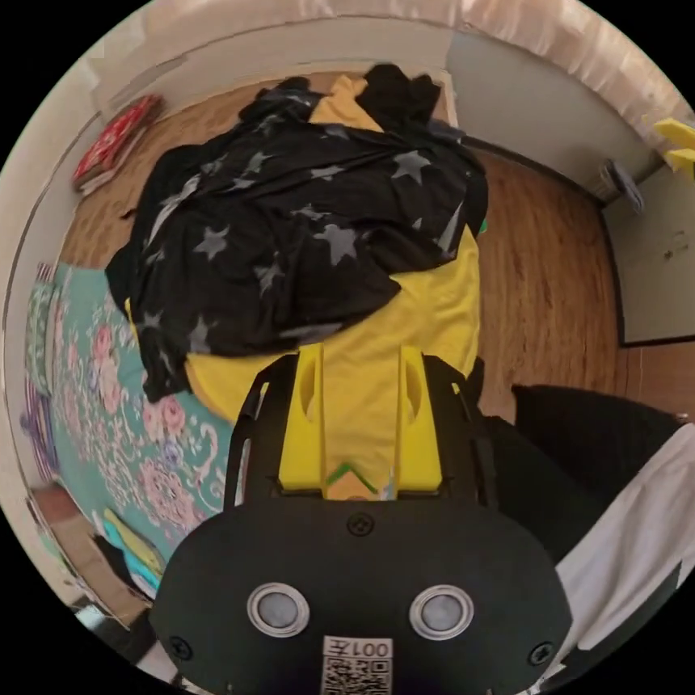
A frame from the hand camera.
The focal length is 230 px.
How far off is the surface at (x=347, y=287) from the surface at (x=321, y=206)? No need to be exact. About 176 millimetres.
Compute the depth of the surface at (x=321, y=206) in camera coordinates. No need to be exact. About 371 millimetres.
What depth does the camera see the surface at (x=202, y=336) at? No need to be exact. About 366 millimetres.
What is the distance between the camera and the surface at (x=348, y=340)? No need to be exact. About 355 millimetres.
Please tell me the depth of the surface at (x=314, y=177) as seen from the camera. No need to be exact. About 376 millimetres.
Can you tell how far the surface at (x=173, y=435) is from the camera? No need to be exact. About 428 millimetres.
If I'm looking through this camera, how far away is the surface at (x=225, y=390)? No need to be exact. About 345 millimetres.
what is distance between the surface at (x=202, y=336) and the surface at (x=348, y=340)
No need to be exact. About 264 millimetres.
